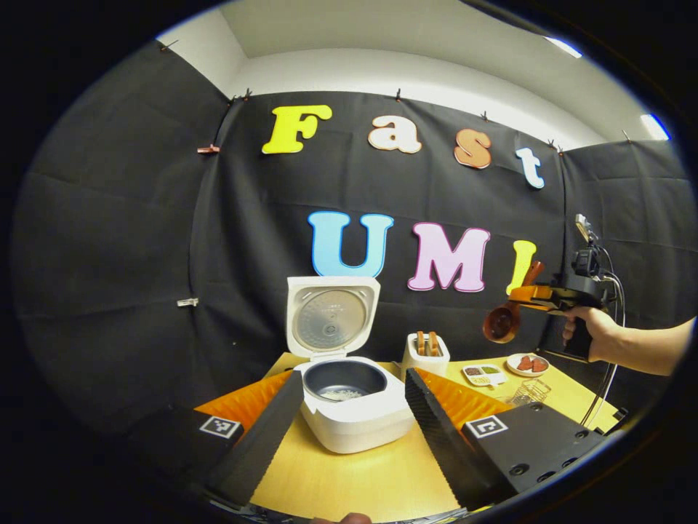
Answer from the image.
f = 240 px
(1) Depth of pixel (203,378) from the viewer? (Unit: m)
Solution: 0.777 metres
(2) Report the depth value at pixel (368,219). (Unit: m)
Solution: 0.879 metres
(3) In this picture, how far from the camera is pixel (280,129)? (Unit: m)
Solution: 0.858 metres
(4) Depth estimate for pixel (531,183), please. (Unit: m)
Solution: 0.836 metres
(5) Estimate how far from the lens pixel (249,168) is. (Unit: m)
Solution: 0.858 metres
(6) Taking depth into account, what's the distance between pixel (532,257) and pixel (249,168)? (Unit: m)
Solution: 1.340 metres
